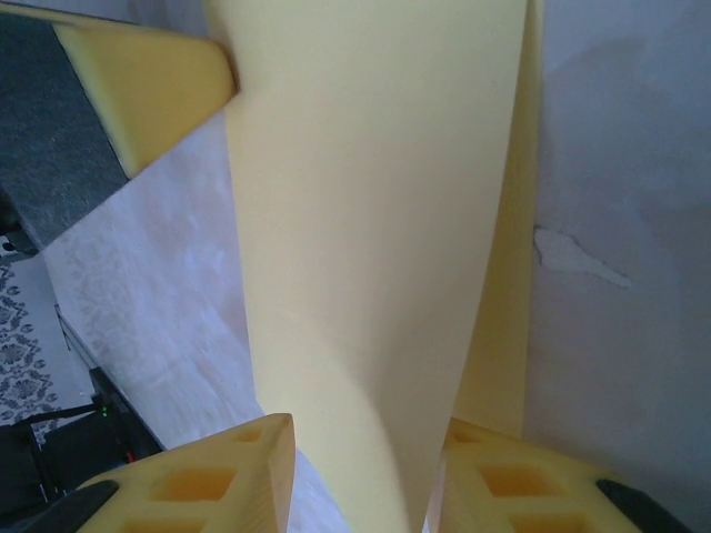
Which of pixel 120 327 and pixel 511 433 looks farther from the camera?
pixel 120 327

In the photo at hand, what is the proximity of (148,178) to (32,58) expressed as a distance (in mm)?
113

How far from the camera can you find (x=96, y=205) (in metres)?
0.110

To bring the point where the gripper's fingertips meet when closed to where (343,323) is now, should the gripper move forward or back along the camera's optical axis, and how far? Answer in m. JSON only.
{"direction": "forward", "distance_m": 0.025}

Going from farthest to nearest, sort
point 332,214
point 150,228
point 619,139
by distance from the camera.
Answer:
point 150,228, point 332,214, point 619,139

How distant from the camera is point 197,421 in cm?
25.6

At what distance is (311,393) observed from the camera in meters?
0.142

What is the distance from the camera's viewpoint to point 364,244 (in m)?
0.104

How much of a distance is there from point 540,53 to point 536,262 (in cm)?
3.2

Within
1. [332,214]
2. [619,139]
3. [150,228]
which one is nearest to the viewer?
[619,139]

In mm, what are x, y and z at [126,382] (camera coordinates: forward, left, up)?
(398, 210, -102)

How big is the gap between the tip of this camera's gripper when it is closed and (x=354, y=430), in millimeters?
36

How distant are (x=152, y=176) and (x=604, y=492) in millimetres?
201

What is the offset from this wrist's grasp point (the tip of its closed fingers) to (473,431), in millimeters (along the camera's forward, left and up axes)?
(-13, -21, 6)

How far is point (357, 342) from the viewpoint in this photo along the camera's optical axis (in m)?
0.116

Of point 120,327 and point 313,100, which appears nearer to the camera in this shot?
point 313,100

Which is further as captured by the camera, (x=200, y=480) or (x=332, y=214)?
(x=332, y=214)

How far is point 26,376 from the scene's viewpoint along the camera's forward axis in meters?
0.635

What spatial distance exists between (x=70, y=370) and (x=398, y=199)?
2.481ft

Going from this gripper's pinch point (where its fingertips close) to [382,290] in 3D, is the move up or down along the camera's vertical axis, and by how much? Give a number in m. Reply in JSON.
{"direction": "up", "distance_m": 0.031}

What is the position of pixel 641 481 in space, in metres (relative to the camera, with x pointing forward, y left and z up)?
(0.071, -0.047, -0.034)

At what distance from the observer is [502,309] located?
81 mm

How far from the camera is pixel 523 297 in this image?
77mm

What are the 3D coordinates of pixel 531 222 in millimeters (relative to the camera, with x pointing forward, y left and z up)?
(72, -29, 8)

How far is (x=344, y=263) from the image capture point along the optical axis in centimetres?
11.1

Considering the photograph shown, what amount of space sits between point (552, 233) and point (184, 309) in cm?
18.7
